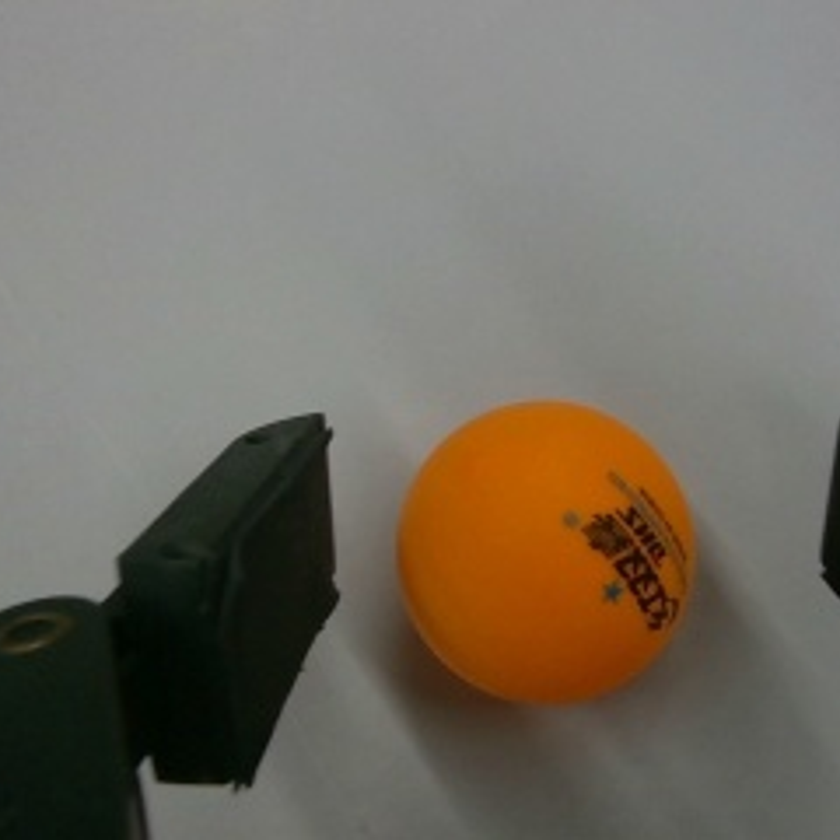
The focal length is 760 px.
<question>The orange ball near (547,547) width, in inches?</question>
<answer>Best guess: 1.4 in.</answer>
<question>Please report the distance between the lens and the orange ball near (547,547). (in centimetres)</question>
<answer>Roughly 8.5 cm from the viewpoint.</answer>
